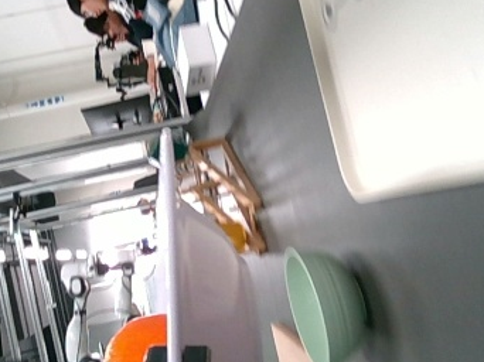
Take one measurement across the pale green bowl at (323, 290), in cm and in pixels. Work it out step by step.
Actual span ≈ 11.2 cm
Edges: (314, 251), (341, 361)
Span in pixels = √((341 − 314)² + (361 − 251)²) = 113 px
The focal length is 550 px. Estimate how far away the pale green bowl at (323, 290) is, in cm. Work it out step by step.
Depth = focal length × actual span / span in pixels = 550 × 11.2 / 113 = 54.5 cm
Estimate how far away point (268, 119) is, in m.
0.794
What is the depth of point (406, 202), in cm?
42.0
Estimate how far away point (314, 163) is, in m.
0.621
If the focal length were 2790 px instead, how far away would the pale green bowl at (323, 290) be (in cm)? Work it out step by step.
Depth = focal length × actual span / span in pixels = 2790 × 11.2 / 113 = 276.5 cm
